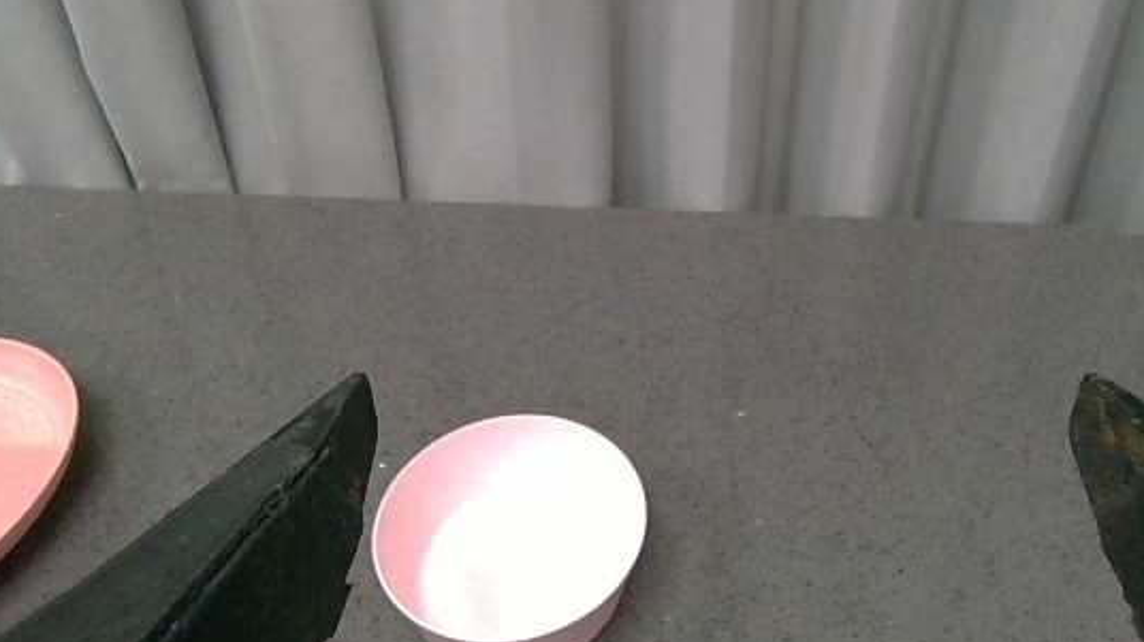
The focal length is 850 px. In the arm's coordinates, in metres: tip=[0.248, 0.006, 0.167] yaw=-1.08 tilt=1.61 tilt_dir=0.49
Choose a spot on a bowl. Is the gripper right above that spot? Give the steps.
Bowl: pixel (511, 542)
Going straight down, the gripper lands: below the image
Error right in the image ≈ -0.075 m
Error up in the image ≈ 0.216 m
Image right, in the arm's axes = (cos(yaw), sin(yaw)) = (cos(-1.08), sin(-1.08)) = (0.471, -0.882)
Image up, in the arm's axes = (-sin(yaw), cos(yaw)) = (0.882, 0.471)
Move = error right · image right + error up · image up = -0.075 · (0.471, -0.882) + 0.216 · (0.882, 0.471) = (0.155, 0.168) m
Target = tip + move = (0.248, 0.006) + (0.155, 0.168) = (0.403, 0.174) m
Distance to move = √(0.155² + 0.168²) = 0.229 m
Lined up (within 0.02 m)? 0.229 ≥ 0.02, so no
